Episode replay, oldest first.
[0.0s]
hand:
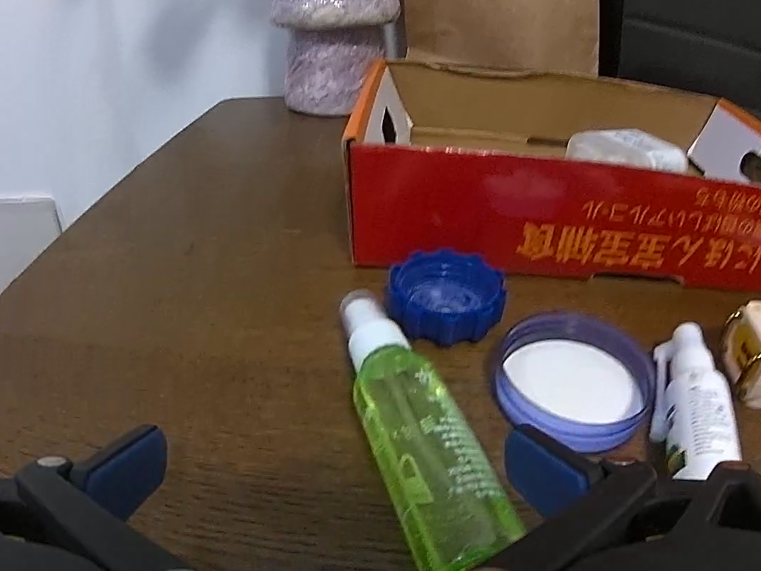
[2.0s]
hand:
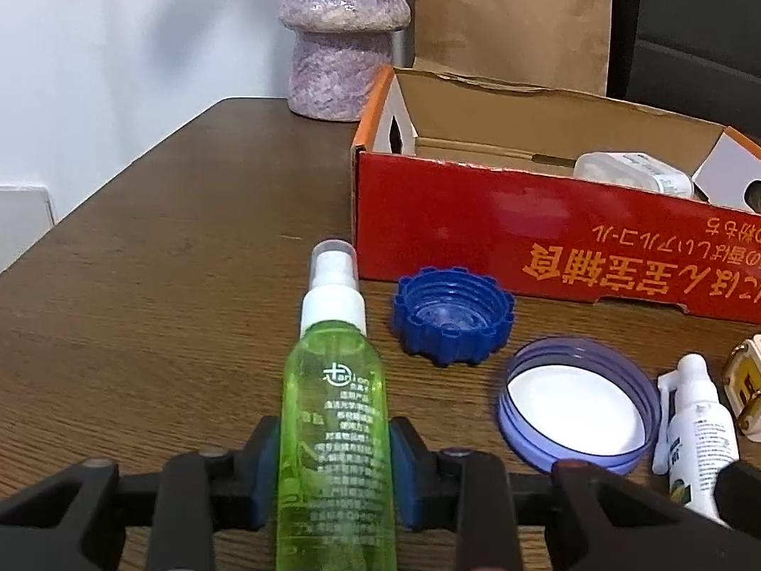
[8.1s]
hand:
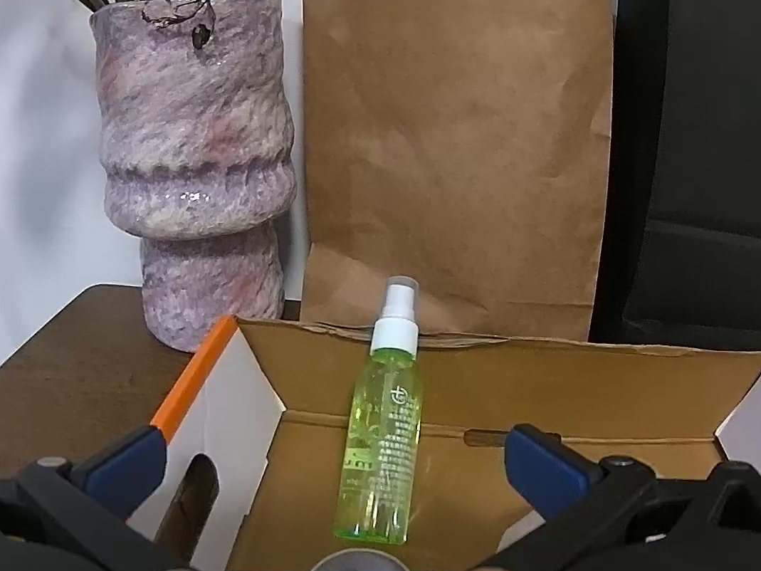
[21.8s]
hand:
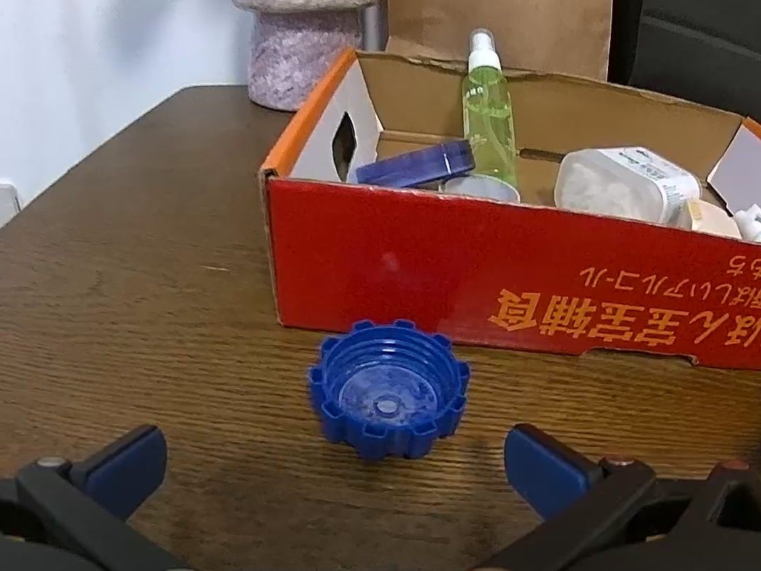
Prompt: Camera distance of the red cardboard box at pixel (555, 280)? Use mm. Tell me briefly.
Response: The depth is 186 mm.

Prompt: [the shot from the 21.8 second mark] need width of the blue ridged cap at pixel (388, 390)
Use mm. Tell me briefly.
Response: That'd be about 53 mm.

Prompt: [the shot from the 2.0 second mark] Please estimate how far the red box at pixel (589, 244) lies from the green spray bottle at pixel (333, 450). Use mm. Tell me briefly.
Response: Just about 178 mm.

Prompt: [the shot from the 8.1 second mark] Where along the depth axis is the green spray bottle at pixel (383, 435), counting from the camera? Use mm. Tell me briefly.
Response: 227 mm, roughly.

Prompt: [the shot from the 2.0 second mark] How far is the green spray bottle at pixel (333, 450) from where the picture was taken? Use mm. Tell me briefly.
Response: I'd say 133 mm.

